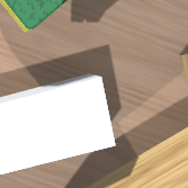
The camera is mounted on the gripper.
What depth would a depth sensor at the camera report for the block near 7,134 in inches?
7.1 inches
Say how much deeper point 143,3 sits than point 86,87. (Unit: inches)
1.1 inches
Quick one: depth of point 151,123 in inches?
8.9 inches
